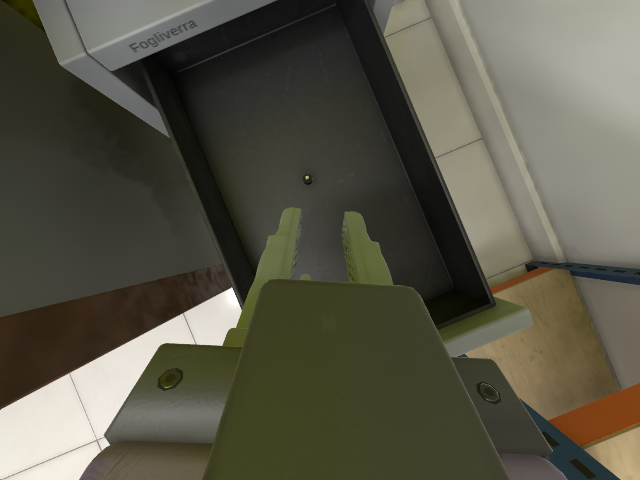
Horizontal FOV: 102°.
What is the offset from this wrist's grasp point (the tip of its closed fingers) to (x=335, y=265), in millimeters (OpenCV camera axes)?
(16, 40, 120)

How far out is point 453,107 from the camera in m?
0.799

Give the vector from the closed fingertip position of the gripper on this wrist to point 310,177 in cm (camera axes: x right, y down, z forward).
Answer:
(-1.2, -5.5, 11.2)

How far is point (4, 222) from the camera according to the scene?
0.882 ft

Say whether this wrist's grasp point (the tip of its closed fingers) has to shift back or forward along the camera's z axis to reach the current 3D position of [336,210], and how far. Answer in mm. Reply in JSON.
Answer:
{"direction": "forward", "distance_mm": 120}

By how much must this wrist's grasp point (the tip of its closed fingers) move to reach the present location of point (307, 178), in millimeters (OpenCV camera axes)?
(-15, -53, 106)

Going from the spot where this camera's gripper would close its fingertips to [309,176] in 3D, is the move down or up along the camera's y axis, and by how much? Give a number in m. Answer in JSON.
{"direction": "up", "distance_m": 0.056}

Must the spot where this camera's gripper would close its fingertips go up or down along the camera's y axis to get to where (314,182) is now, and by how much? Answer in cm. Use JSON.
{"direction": "up", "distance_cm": 5.2}

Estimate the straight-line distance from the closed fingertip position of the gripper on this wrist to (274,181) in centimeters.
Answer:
14.2

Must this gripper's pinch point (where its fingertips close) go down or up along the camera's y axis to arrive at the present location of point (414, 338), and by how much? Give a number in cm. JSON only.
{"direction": "down", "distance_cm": 2.7}

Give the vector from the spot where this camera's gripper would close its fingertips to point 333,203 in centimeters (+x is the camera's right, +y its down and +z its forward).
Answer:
(1.4, -2.8, 12.0)

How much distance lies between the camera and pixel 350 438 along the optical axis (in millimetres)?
28

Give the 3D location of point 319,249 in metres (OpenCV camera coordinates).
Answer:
(-0.001, 0.011, 0.289)

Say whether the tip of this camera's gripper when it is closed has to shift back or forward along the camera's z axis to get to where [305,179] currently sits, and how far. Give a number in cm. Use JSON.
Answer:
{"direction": "forward", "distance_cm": 11.2}

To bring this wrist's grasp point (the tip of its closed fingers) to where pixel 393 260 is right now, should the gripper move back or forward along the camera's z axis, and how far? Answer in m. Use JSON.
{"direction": "forward", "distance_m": 0.119}

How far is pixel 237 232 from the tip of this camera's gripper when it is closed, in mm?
153

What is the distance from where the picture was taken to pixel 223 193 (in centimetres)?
29.0
